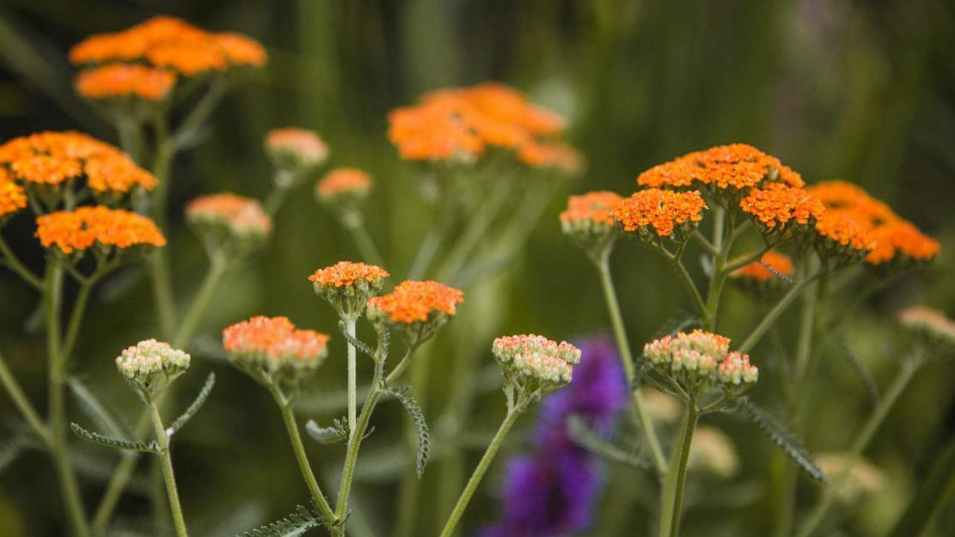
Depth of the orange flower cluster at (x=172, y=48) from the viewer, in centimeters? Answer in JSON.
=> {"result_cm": 38}
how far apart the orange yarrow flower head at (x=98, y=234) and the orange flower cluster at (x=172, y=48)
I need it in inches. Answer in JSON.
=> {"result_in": 4}
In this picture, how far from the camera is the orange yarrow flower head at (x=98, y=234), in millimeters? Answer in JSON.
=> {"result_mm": 294}
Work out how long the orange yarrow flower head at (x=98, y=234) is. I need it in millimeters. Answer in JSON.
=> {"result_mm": 31}
